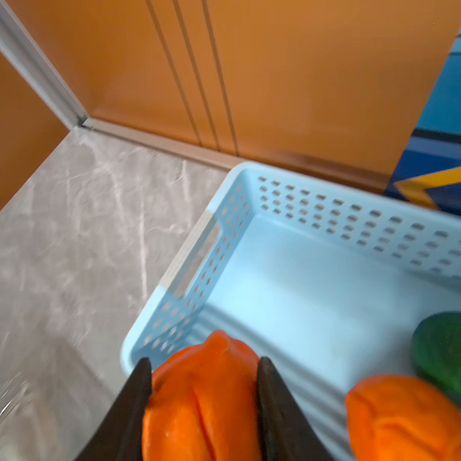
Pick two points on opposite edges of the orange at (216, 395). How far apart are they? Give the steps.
True size: about 3.5 cm
Edges: (151, 395), (256, 395)
Apparent size = 256 - 151 = 105 px
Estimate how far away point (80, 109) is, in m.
0.570
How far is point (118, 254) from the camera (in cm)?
36.5
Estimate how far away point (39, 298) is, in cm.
36.8
